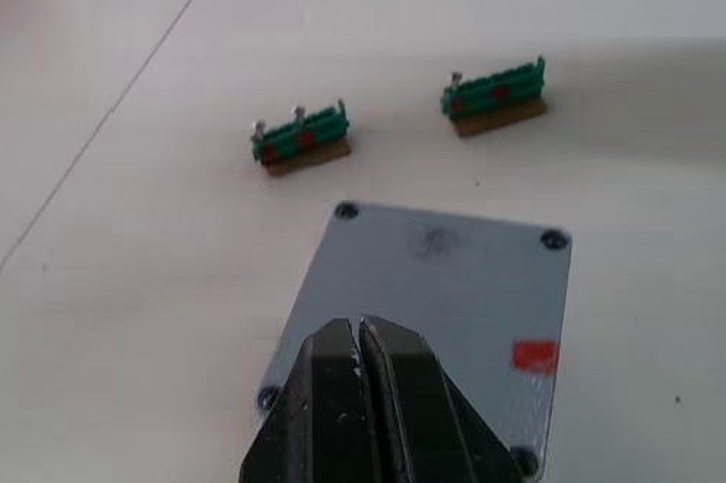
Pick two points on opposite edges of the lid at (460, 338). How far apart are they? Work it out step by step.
Real size ≈ 7.0 cm
Endpoints: (295, 299), (556, 361)
Apparent size = sqrt((556 - 295)^2 + (361 - 299)^2) = 268 px
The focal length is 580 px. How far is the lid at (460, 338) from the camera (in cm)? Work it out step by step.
Distance from the camera = focal length * real size / apparent size = 580 * 7.0 / 268 = 15.1 cm
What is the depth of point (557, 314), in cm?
14.7
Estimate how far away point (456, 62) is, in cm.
30.2
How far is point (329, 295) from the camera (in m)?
0.16
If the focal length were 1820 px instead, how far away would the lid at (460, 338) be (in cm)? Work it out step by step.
Distance from the camera = focal length * real size / apparent size = 1820 * 7.0 / 268 = 47.5 cm
